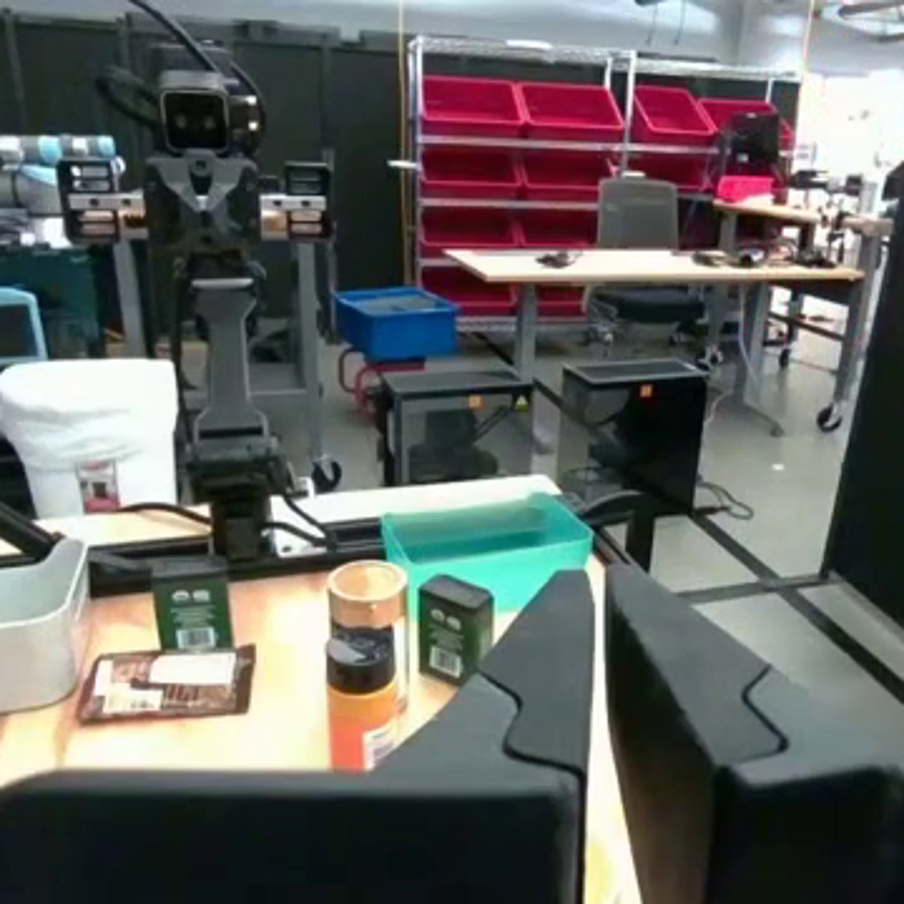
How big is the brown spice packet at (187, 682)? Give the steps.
Actual size ≈ 12.3 cm
Edge pixels: (85, 688), (250, 679)
Apparent size = √((250 − 85)² + (688 − 679)²) = 165 px
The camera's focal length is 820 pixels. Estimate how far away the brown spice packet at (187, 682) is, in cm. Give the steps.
Distance = focal length × actual size ÷ apparent size = 820 × 12.3 ÷ 165 = 61.1 cm
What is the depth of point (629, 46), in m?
4.38
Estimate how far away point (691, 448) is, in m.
3.05
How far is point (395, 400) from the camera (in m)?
2.39
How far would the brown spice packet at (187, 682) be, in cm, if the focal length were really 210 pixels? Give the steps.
Distance = focal length × actual size ÷ apparent size = 210 × 12.3 ÷ 165 = 15.7 cm
